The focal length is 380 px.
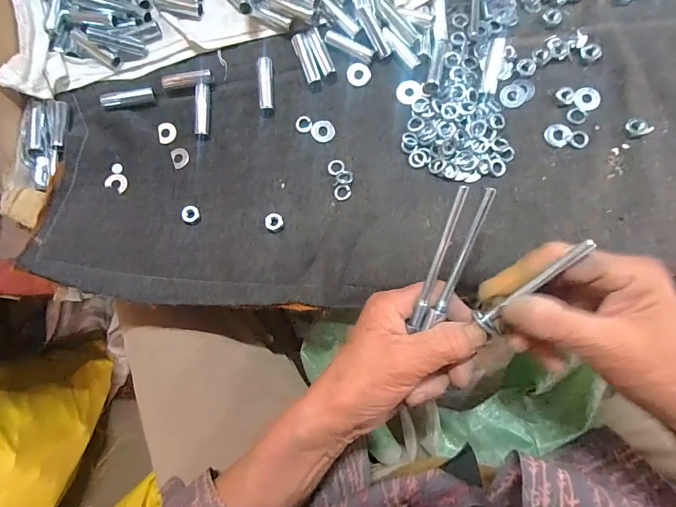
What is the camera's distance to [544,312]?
229mm

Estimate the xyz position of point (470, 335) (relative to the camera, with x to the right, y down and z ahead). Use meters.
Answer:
(0.080, 0.050, 0.248)

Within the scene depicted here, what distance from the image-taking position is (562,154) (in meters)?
0.310

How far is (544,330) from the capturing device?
8.99 inches

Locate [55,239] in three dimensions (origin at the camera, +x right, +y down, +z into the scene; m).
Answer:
(-0.226, -0.011, 0.280)

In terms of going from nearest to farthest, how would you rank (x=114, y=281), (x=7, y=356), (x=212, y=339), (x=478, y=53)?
(x=114, y=281) → (x=478, y=53) → (x=212, y=339) → (x=7, y=356)

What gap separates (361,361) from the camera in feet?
0.813

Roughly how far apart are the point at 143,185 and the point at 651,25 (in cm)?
42.8

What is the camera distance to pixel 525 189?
1.006 ft

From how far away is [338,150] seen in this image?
1.009ft

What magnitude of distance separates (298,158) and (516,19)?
0.212 metres

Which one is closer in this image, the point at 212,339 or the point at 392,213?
the point at 392,213

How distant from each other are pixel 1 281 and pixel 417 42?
414 mm

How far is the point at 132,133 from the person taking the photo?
0.301 metres

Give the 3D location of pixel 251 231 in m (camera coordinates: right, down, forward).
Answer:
(-0.069, -0.018, 0.293)

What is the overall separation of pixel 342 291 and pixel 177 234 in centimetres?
13.8

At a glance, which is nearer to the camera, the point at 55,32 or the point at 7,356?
the point at 55,32

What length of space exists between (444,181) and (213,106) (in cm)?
20.2

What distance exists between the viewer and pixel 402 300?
0.853 feet

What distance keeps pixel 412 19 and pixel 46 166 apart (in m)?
0.331

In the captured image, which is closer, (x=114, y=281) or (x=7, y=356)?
(x=114, y=281)

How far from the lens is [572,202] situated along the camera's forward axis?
305 millimetres

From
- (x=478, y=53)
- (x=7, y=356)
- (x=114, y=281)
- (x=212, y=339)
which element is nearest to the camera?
(x=114, y=281)
